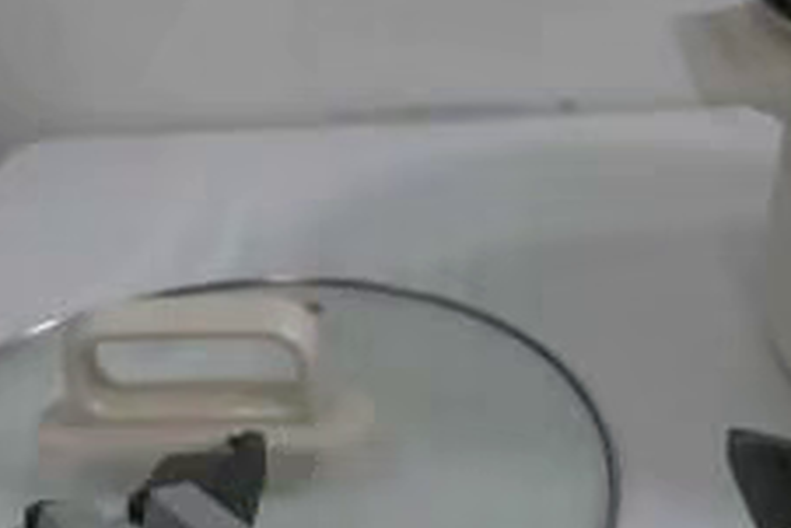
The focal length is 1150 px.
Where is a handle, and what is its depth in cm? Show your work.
Pixel: (225, 316)
Endpoints: (190, 298), (190, 421)
Apparent span = 421 - 298 = 123 px
True span ≈ 4.1 cm
Distance from the camera = focal length · true span / apparent span = 1150 · 4.1 / 123 = 38.3 cm
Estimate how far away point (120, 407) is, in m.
0.396
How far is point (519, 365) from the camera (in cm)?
46.7
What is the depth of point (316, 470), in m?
0.411
